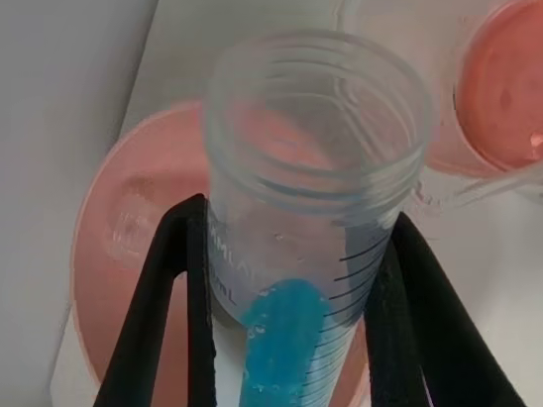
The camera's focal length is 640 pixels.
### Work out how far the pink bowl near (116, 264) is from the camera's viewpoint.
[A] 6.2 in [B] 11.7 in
[B]

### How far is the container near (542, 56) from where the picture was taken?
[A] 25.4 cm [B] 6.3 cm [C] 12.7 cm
[A]

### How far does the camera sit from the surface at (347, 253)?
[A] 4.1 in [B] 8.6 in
[A]

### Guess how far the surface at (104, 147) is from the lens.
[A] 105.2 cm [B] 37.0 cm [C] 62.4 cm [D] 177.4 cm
[B]

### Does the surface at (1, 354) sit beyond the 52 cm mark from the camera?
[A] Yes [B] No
[B]

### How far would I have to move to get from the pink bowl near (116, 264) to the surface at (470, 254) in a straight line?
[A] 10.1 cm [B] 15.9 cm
[B]

